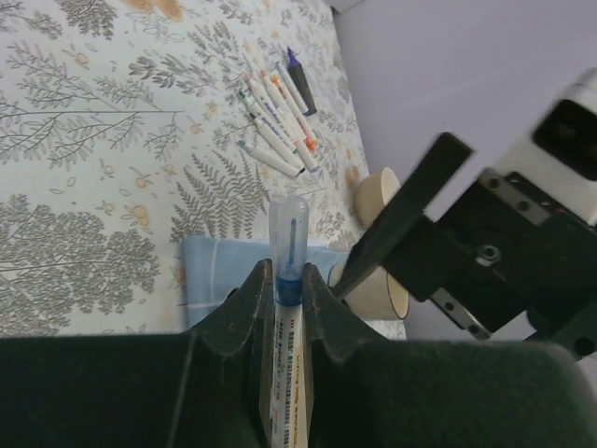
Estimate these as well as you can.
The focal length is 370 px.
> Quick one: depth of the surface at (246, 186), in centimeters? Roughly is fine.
Approximately 40 cm
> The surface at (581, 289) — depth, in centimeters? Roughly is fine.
Approximately 19 cm
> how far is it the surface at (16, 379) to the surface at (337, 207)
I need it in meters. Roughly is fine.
Approximately 0.56 m
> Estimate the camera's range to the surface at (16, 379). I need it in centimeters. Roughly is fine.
Approximately 3 cm
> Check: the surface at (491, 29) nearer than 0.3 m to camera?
No
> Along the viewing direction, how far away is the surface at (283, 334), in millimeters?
Approximately 148 mm
